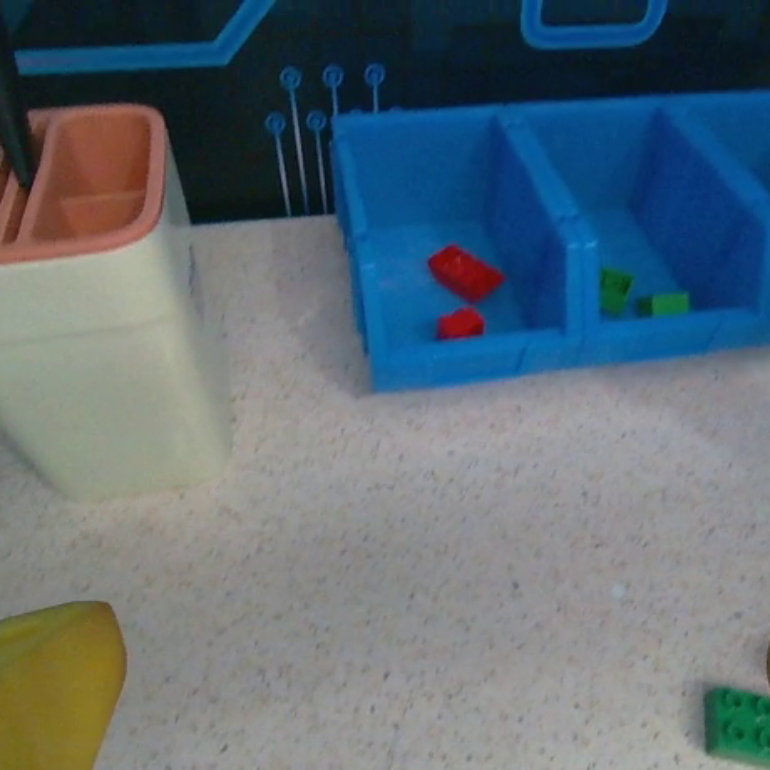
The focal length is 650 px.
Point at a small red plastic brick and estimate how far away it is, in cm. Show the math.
Position in the image: (464, 322)
Edges: (439, 325), (482, 320)
Size in pixels = √((482 - 439)² + (325 - 320)²) = 43 px
Real size ≈ 3.4 cm
Depth = focal length × real size / size in pixels = 650 × 3.4 / 43 = 51.4 cm
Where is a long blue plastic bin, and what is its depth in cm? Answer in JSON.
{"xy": [677, 191], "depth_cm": 57.3}
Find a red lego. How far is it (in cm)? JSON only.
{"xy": [457, 268], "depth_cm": 56.1}
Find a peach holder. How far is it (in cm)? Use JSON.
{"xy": [59, 293], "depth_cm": 29.7}
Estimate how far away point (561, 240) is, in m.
0.45
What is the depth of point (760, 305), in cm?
48.4
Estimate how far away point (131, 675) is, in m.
0.36
